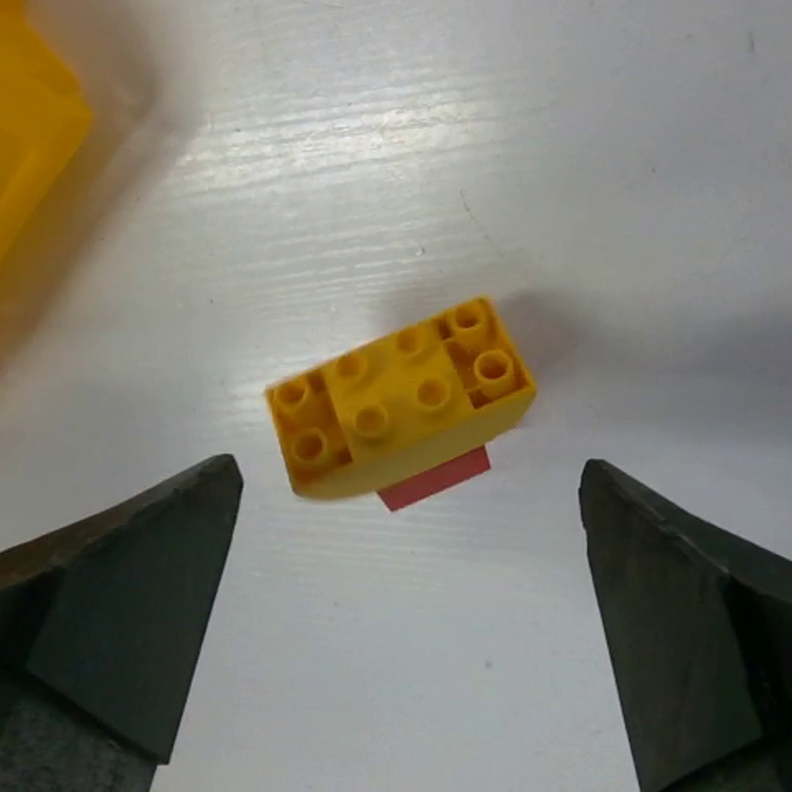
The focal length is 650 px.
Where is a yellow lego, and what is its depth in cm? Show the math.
Location: (419, 396)
Opposite edges: (283, 455), (519, 355)
Span in the image = √((519 − 283)² + (455 − 355)²) = 256 px
Actual span ≈ 5.9 cm
Depth = focal length × actual span / span in the image = 650 × 5.9 / 256 = 15.0 cm
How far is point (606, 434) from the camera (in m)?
0.192
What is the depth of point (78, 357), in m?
0.237
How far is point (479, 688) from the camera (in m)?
0.235
